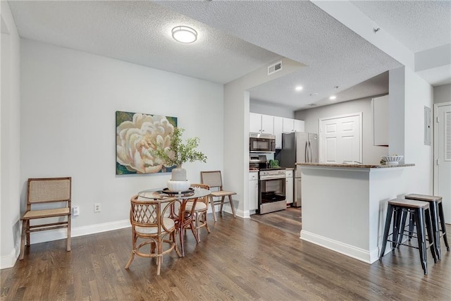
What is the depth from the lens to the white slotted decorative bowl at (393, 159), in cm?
288.9
